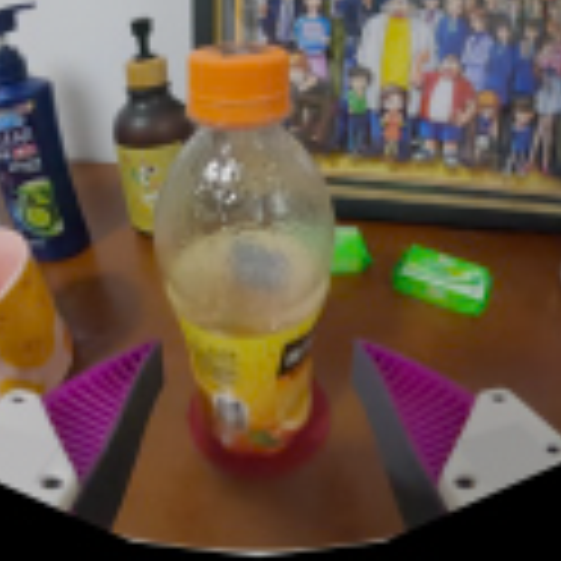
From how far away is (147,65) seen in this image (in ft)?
0.91

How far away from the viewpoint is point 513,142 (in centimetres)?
34.1

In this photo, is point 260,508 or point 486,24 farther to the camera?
point 486,24

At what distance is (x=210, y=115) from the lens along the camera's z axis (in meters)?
0.11

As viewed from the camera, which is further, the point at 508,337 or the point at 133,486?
the point at 508,337

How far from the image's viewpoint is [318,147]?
378 millimetres

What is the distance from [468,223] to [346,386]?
23.7cm

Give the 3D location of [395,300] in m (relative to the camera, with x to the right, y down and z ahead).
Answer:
(0.098, 0.020, 0.329)

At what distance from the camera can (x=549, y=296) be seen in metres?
0.32

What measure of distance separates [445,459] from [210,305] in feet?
0.29

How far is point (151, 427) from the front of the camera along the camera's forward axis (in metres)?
0.24

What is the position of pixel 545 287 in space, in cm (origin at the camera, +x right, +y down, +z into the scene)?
(26.0, 2.2, 32.6)

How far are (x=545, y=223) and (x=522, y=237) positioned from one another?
0.03 meters

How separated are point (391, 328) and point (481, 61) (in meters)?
0.27

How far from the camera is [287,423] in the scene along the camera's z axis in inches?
8.40

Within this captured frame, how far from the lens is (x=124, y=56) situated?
418 mm

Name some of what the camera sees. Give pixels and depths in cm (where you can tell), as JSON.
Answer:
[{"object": "smaller brown pump bottle", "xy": [151, 137], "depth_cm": 30.5}, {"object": "blue pump bottle", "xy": [24, 142], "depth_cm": 26.3}, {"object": "wooden table", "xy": [545, 373], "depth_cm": 25.7}, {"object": "clear plastic bottle", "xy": [246, 273]}]

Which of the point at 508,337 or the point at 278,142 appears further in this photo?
the point at 508,337
